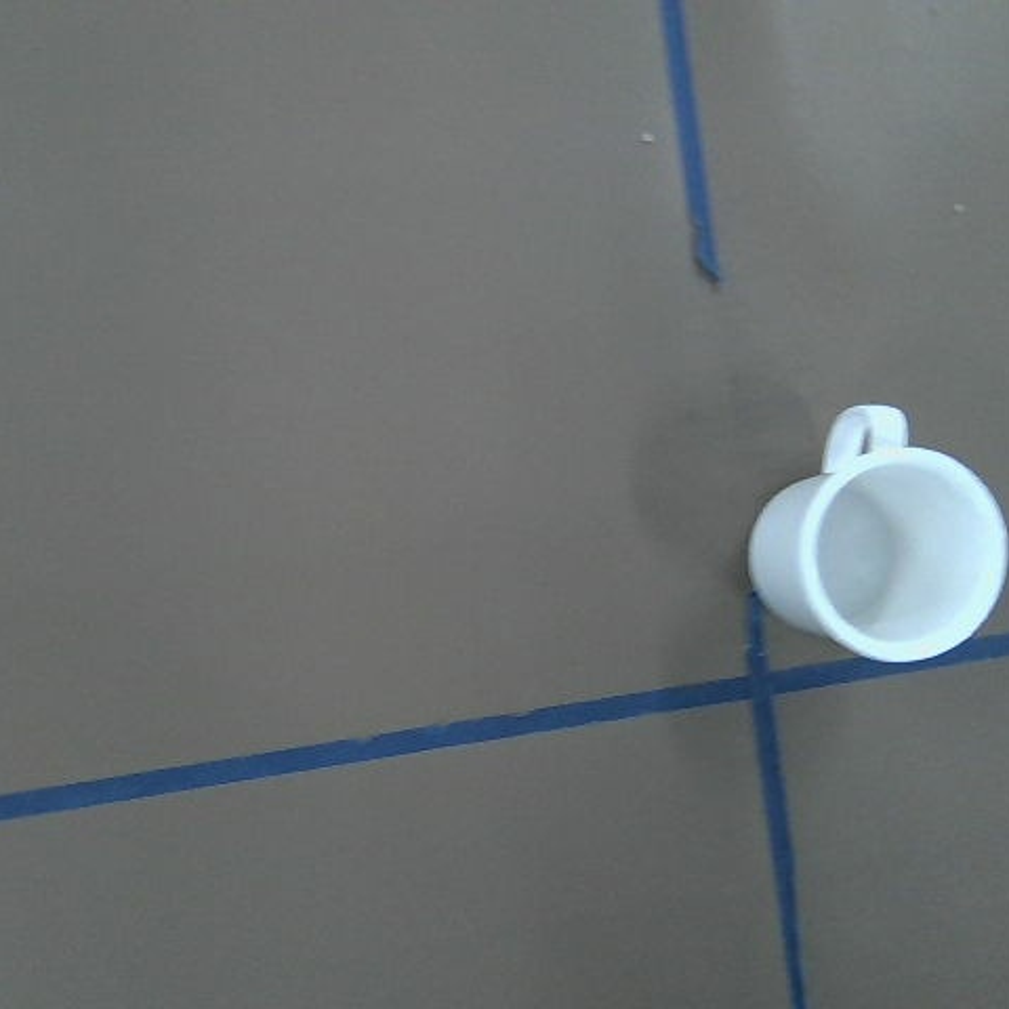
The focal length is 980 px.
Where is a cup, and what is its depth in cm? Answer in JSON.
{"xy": [877, 556], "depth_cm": 41.3}
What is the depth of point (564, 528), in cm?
41.0
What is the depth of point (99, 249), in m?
0.401
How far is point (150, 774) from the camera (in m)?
0.391
